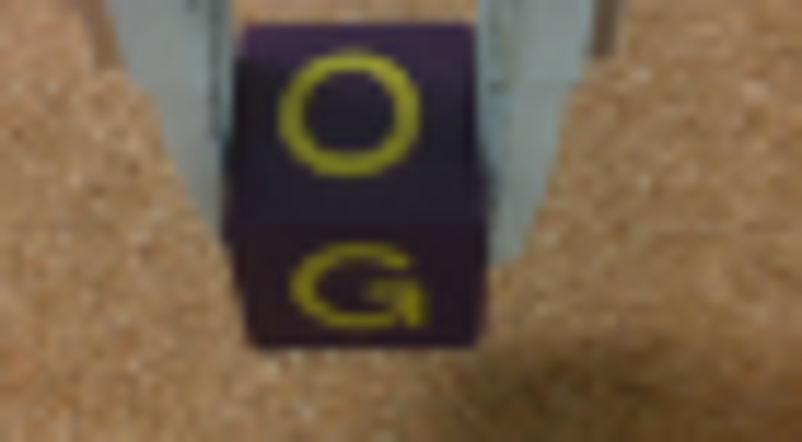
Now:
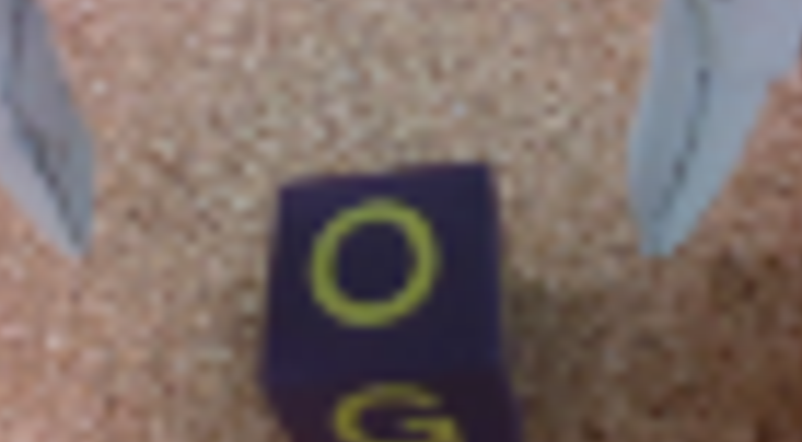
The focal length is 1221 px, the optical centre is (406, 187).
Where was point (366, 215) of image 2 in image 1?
moved
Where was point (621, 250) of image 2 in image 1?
hidden
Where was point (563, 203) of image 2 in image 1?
hidden
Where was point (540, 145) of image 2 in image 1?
hidden
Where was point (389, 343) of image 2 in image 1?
moved
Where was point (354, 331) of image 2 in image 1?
moved
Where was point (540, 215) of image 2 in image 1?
hidden
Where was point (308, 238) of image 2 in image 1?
moved
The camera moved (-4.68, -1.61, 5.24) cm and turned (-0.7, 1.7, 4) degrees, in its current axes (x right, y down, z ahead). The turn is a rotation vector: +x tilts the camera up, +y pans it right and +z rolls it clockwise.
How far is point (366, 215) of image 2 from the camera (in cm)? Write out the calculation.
Same point in image 1: it moved, so can't triangulate
Depth by eye ~ 19.2 cm
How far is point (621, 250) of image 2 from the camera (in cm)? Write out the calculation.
Same point in image 1: hidden, so can't triangulate
Depth by eye ~ 21.4 cm
